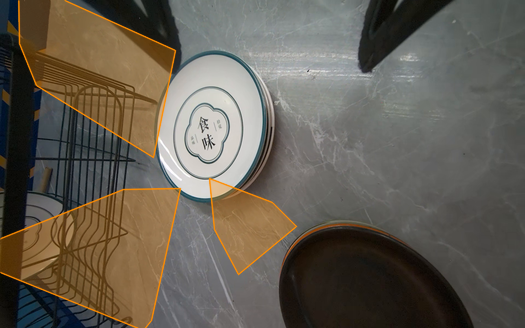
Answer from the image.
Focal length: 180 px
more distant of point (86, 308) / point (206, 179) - Point (86, 308)
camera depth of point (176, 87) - 0.27 m
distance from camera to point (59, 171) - 0.46 m
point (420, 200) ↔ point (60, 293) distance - 0.77 m
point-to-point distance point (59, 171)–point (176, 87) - 0.45 m
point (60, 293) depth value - 0.46 m
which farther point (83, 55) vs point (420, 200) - Point (83, 55)
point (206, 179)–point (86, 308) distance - 0.45 m
